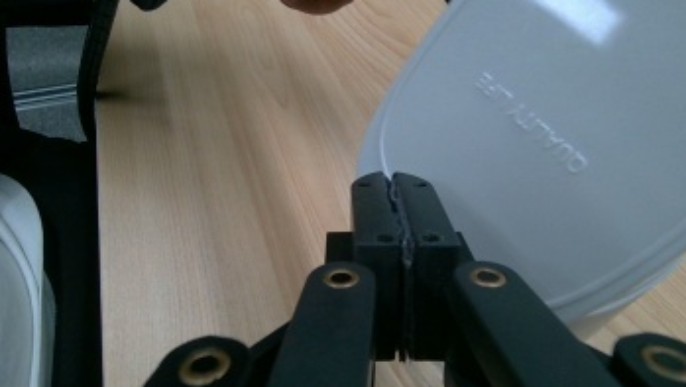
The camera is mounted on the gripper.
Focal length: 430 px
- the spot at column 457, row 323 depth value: 74 mm
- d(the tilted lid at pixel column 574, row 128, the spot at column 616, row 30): 22 mm
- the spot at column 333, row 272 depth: 74 mm
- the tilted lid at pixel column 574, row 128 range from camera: 94 mm
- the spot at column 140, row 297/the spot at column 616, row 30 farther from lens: the spot at column 140, row 297
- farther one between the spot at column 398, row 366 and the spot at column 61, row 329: the spot at column 61, row 329
